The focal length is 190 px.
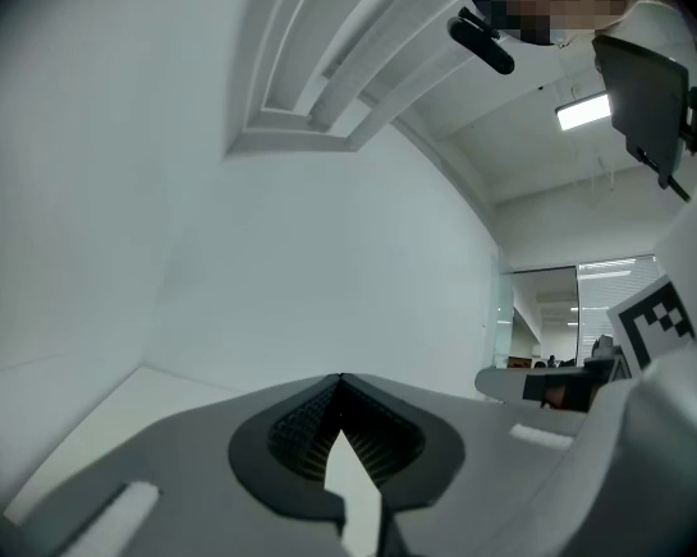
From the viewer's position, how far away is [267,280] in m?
0.667

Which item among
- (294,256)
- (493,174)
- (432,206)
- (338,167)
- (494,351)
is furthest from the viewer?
(493,174)

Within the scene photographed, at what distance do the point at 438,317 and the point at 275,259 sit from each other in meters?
1.057

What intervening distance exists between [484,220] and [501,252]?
496 millimetres

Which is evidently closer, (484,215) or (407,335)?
(407,335)

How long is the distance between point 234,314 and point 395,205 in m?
0.994

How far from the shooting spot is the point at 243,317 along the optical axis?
608 millimetres

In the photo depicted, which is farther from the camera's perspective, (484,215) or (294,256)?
(484,215)

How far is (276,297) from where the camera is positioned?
2.224 feet

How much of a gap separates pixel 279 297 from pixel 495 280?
2.330 meters

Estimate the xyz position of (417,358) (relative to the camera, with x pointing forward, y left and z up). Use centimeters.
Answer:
(105.8, -41.1, -47.3)

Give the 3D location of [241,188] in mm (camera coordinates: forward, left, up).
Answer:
(638, 404, 344)

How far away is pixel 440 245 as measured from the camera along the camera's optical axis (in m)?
1.301

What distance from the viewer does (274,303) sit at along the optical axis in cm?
67.0

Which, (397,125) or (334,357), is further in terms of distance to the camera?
(397,125)

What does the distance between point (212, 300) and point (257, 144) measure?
656 millimetres

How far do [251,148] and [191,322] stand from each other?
2.324 feet

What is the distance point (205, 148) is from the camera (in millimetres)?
448

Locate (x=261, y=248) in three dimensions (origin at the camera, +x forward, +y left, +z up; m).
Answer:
(0.664, 0.317, 0.111)

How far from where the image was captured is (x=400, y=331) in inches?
39.26

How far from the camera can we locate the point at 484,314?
166.2cm

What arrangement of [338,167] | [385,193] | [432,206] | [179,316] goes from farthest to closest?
[432,206]
[385,193]
[338,167]
[179,316]

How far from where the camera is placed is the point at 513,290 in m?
2.326
